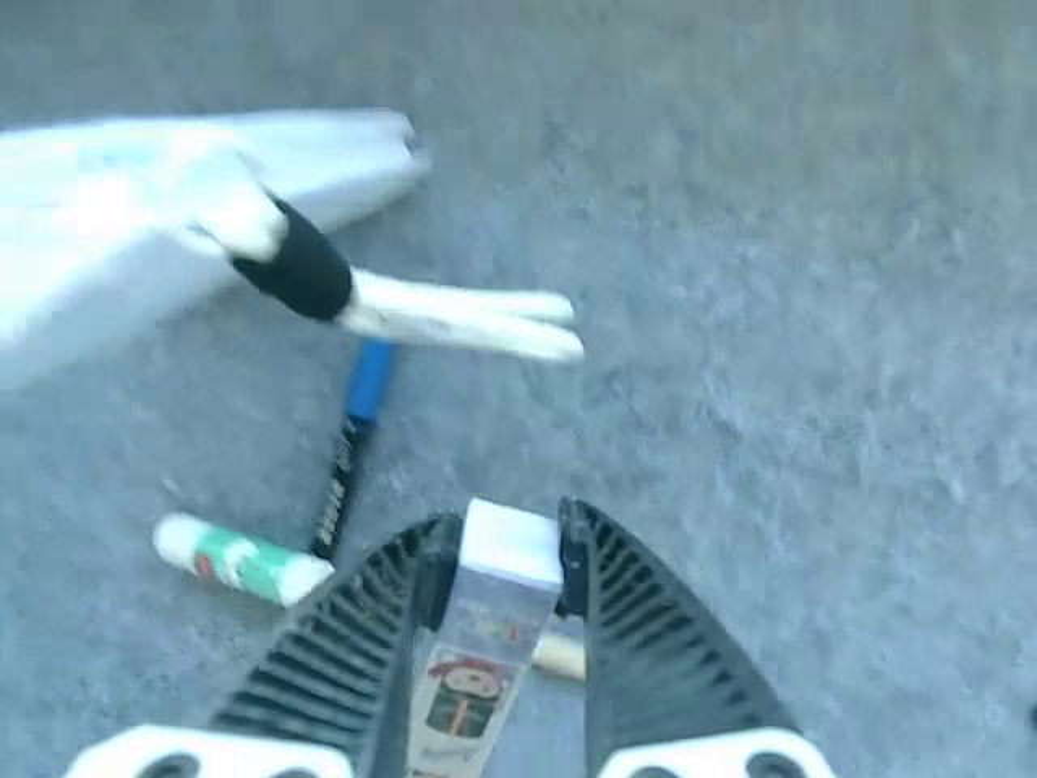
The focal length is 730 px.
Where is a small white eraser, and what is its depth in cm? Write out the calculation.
Location: (488, 634)
Endpoints: (433, 631), (529, 666)
Apparent size = √((529 − 433)² + (666 − 631)²) = 102 px
Actual size ≈ 1.7 cm
Distance from the camera = focal length × actual size / apparent size = 730 × 1.7 / 102 = 12.2 cm
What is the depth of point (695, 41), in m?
0.301
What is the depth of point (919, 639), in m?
0.248
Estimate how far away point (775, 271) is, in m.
0.279
